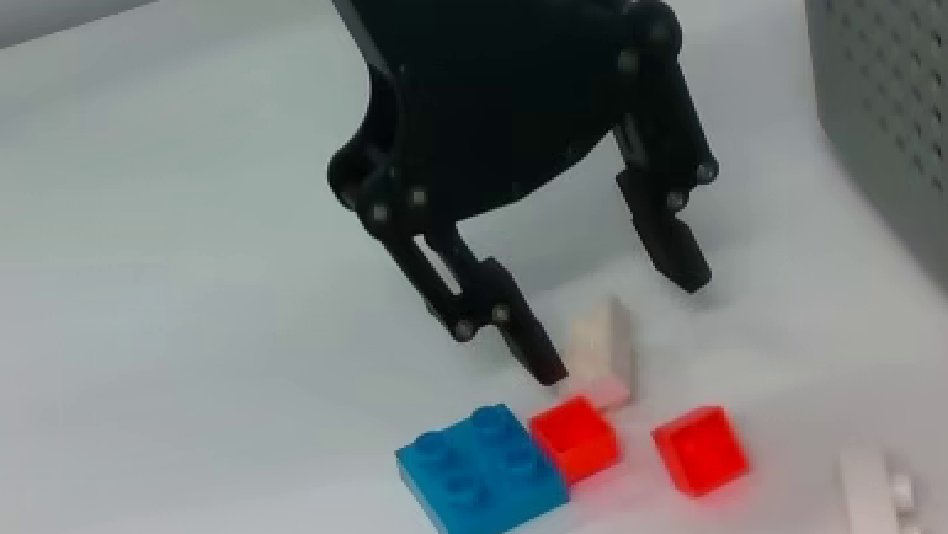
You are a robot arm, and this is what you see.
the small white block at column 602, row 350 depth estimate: 39 centimeters
